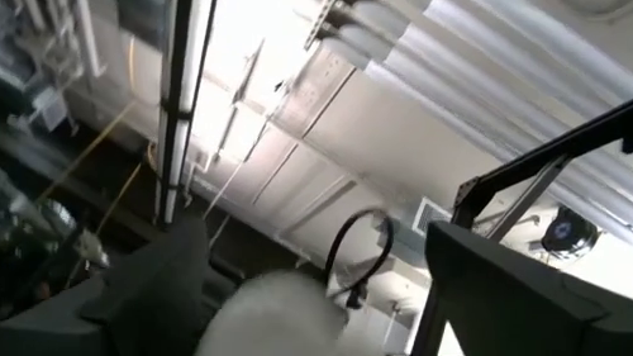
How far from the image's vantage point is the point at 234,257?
5.043m

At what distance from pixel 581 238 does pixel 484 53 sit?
4.072ft

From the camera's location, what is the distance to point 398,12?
1533mm

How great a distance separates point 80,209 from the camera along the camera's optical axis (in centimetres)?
439.4

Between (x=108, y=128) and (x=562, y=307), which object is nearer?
(x=562, y=307)

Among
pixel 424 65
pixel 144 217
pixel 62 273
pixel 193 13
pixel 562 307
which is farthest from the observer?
pixel 144 217

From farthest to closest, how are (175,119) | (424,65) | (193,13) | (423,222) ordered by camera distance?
1. (423,222)
2. (175,119)
3. (424,65)
4. (193,13)

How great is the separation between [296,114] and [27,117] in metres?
3.209

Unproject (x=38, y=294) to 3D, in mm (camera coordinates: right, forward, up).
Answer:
(-2812, 3950, -1184)

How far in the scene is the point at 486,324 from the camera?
84mm

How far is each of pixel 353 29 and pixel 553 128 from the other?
0.887 m

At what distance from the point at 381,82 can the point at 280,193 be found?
252.8 centimetres

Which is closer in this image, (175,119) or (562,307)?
(562,307)

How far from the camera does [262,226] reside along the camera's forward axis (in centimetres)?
504.0

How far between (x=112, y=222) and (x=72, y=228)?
16.00 inches

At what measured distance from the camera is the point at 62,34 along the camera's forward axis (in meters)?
3.046

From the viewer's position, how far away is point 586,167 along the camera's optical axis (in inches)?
70.36

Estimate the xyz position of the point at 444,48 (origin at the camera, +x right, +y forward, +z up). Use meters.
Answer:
(0.490, 1.593, 0.495)

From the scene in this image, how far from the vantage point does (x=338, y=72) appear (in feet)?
8.146

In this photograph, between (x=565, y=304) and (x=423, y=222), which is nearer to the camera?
(x=565, y=304)

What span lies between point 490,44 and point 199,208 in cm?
428.0

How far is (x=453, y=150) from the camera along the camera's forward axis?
2.615 meters

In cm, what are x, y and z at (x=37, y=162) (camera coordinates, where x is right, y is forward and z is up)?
(-315.3, 437.4, 16.8)
